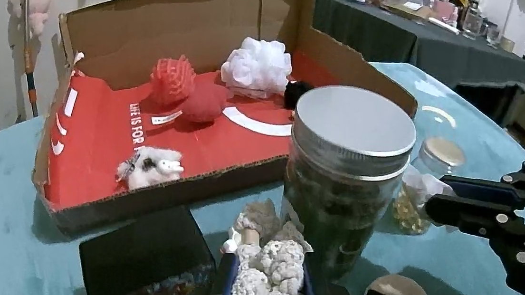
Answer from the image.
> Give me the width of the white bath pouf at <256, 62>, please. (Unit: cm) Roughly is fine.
9 centimeters
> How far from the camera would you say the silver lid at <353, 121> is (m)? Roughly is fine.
0.12 meters
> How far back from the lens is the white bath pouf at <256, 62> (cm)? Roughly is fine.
34 centimeters
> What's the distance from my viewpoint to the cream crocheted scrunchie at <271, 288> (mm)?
104 millimeters
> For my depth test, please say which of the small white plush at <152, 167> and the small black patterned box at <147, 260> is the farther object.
the small white plush
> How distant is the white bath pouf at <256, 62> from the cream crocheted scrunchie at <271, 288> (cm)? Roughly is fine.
31 centimeters
